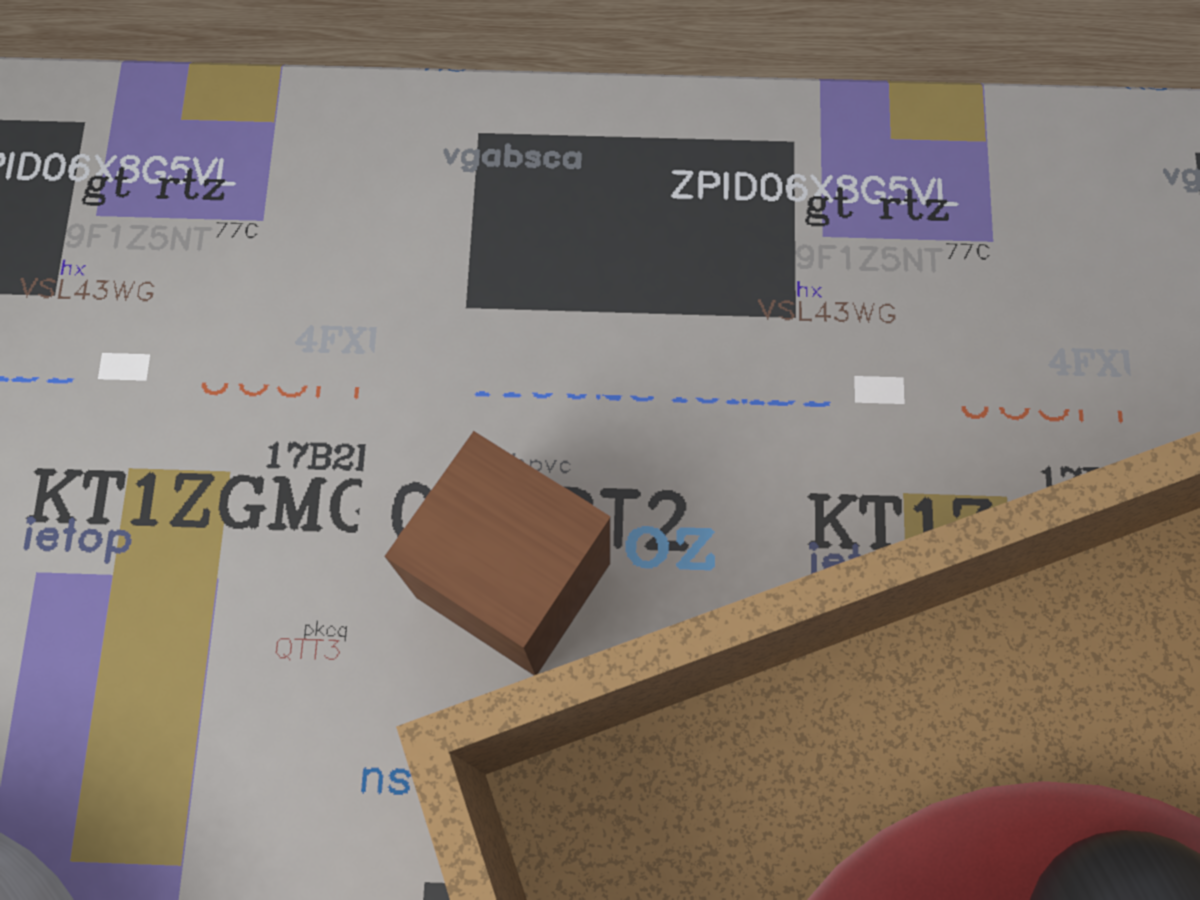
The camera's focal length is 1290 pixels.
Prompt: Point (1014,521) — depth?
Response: 9.5 inches.

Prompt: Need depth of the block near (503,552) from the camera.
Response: 10.6 inches.

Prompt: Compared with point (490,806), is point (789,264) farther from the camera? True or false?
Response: True.

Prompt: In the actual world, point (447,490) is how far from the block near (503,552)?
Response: 0.7 inches.

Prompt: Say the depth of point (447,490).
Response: 10.8 inches.

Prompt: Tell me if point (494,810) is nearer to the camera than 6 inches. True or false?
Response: False.

